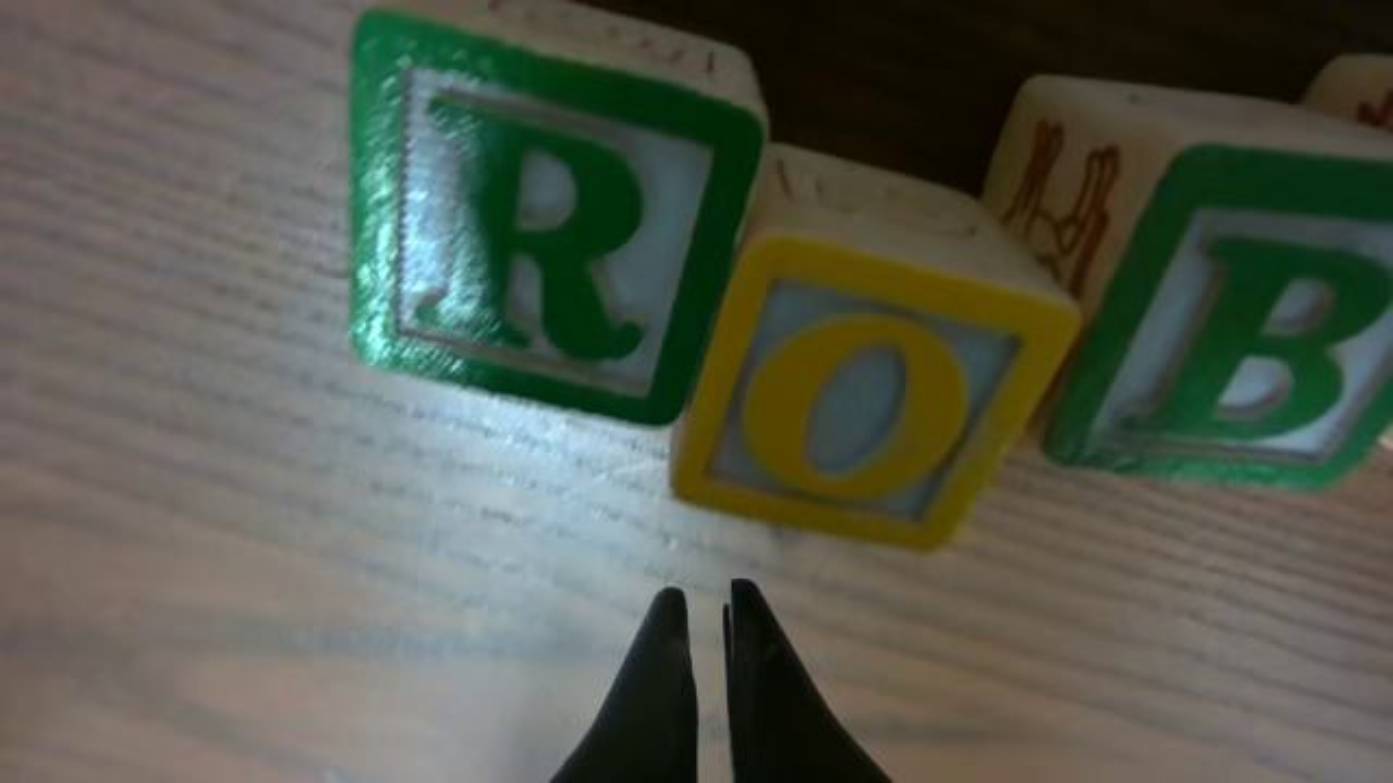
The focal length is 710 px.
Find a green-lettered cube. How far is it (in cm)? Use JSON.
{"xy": [558, 120], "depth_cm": 5.0}
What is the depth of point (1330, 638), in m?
0.122
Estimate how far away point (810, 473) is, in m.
0.065
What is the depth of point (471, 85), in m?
0.049
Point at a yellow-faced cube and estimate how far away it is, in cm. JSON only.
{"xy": [897, 325], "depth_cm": 5.7}
